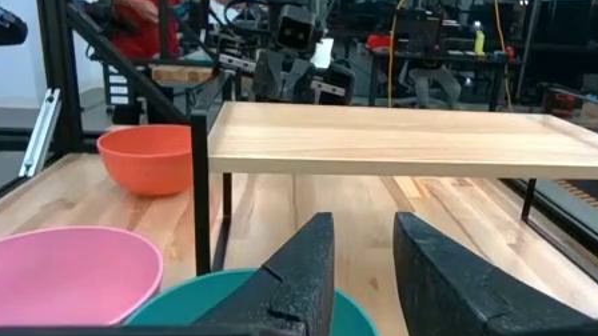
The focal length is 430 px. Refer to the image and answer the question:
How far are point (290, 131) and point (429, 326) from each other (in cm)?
31.5

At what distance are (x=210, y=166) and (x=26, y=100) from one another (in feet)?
12.897

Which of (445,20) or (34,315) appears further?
(445,20)

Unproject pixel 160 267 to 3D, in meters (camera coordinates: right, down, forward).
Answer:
(-0.095, 0.069, 0.311)

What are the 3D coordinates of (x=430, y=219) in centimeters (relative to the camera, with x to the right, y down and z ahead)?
(17.3, 6.7, 56.3)

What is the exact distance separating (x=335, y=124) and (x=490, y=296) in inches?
14.38

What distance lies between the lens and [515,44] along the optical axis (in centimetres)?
405.7

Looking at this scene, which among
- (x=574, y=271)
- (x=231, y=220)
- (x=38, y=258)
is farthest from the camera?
(x=231, y=220)

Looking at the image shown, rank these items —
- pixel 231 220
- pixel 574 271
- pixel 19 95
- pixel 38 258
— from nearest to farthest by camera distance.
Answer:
pixel 38 258, pixel 574 271, pixel 231 220, pixel 19 95

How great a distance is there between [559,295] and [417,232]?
0.407 metres

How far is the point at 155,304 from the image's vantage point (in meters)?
0.261

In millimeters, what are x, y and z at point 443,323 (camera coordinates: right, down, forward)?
(25, 27, 74)

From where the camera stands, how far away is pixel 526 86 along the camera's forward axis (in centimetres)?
408.3

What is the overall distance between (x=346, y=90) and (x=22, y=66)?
146.11 inches

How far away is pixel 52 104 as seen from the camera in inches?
28.28

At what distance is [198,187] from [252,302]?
0.861 feet

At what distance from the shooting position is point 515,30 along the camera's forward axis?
13.238ft

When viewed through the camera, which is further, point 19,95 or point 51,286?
point 19,95

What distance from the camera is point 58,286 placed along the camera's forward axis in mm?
356

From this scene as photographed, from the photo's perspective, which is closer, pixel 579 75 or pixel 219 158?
pixel 219 158

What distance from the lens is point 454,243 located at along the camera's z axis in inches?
3.35

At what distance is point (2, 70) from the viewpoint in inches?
138.62

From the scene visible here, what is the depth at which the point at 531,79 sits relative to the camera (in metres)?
4.052
